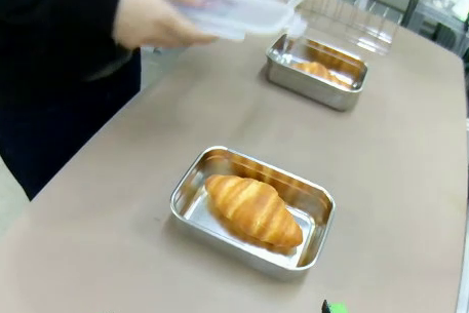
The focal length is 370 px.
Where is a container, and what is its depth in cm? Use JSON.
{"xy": [310, 203], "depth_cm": 47.9}
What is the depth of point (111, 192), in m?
0.498
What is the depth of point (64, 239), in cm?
45.3
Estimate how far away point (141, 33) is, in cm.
41.5
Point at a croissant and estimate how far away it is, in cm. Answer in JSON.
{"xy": [248, 202], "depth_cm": 45.8}
